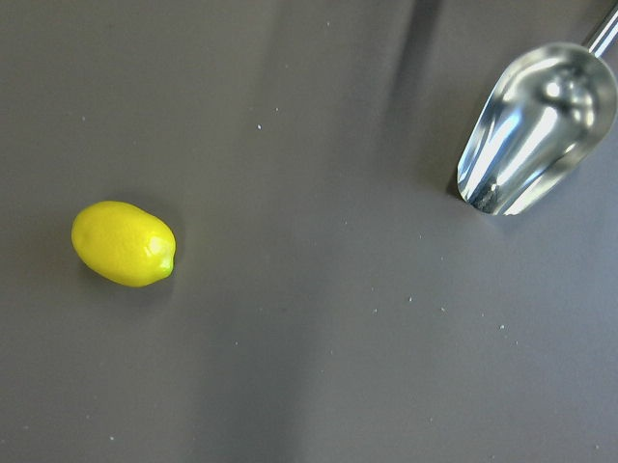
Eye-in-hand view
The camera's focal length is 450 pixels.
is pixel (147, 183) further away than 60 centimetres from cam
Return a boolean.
false
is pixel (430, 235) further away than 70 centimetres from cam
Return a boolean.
false
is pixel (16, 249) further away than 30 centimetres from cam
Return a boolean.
true
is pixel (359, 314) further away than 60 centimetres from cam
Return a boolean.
false
